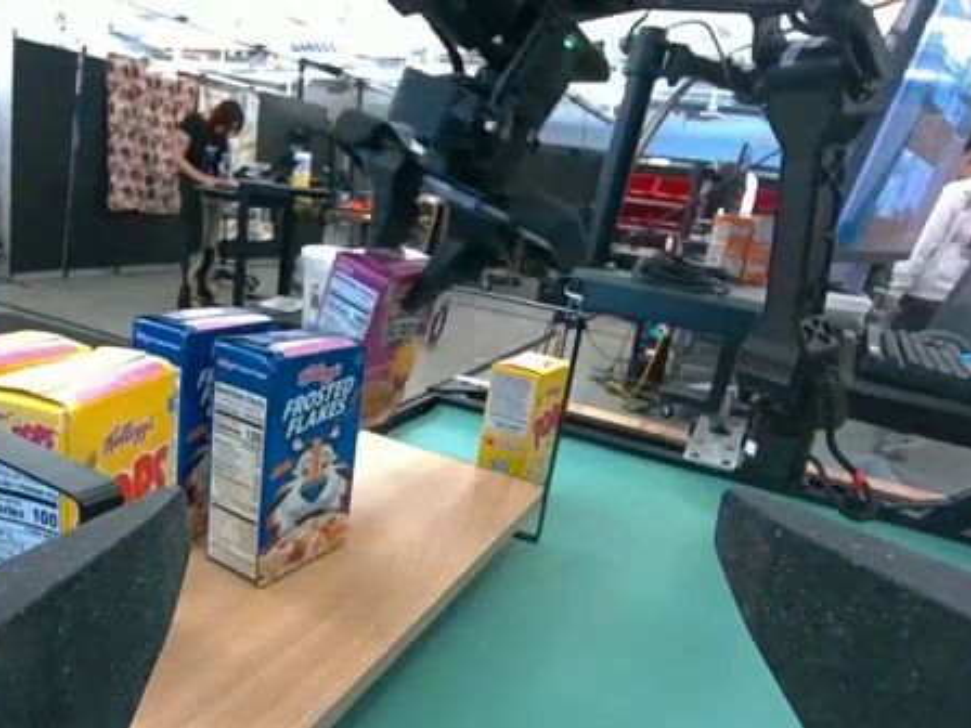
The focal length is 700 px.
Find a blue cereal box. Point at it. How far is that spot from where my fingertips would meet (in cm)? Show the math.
Where the fingertips would meet: at (459, 519), depth ~ 11.0 cm
Blue cereal box: at (289, 375), depth ~ 33.4 cm
Forward = object depth - fingertip depth = 33.4 - 11.0 = 22.4 cm
Right of the fingertips ~ -6.0 cm
Down from the fingertips ~ -2.9 cm
Distance = sqrt(forward**2 + right**2 + down**2) = sqrt(22.4**2 + (-6.0)**2 + (-2.9)**2) = 23.4 cm
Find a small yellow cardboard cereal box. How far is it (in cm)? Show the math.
Pixel: (525, 401)
Edges: (485, 410), (558, 422)
Span in the image = sqrt((558 - 485)**2 + (422 - 410)**2) = 74 px
Physical span ~ 6.2 cm
Distance = focal length * physical span / span in the image = 700 * 6.2 / 74 = 58.6 cm
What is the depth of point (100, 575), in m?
0.080
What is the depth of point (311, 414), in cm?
35.4
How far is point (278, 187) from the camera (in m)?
3.500
